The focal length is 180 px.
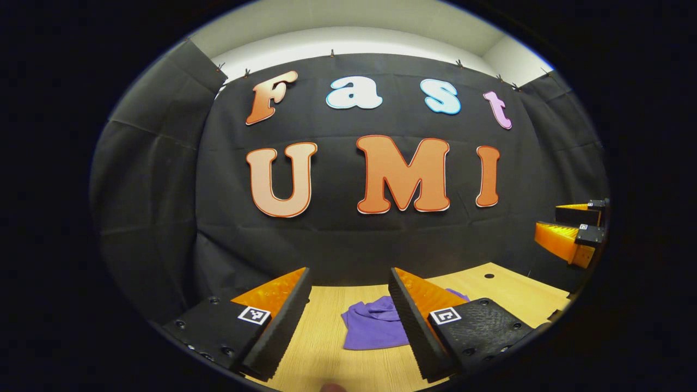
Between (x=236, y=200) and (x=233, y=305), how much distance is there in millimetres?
715

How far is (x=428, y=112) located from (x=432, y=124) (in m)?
0.06

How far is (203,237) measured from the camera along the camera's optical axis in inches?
24.52

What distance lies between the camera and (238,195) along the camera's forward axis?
2.104 ft

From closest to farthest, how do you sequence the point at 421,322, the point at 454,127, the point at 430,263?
1. the point at 421,322
2. the point at 454,127
3. the point at 430,263

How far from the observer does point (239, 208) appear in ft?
2.11

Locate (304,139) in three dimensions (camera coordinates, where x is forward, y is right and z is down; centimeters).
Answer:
(61.5, -16.7, -26.8)

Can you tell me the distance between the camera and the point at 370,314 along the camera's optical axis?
469 mm

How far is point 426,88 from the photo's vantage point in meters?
0.53

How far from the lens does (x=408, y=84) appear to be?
21.20 inches

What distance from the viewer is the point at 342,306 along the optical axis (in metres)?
0.54

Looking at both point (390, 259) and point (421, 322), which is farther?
point (390, 259)

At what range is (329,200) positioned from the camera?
627 millimetres

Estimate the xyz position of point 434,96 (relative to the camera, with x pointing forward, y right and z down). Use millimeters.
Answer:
(525, 353, -483)

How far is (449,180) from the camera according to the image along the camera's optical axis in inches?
22.22

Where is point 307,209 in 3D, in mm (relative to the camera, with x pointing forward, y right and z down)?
(638, -151, 36)

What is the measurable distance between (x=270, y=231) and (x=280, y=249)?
9.7 centimetres

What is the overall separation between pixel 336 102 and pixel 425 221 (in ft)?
2.10

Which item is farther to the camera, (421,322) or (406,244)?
(406,244)

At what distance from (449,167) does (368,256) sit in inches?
19.52

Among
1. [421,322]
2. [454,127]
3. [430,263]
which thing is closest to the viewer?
[421,322]

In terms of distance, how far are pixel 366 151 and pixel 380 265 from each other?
50.8 centimetres

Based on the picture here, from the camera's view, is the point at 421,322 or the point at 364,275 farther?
the point at 364,275
